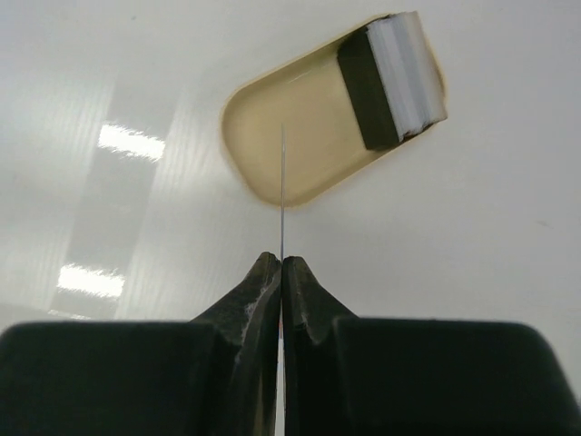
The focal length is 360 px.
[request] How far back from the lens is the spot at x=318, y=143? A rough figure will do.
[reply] roughly 12 inches
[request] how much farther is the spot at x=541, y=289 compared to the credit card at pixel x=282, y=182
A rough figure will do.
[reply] roughly 3 inches
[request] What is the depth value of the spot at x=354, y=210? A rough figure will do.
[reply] roughly 13 inches
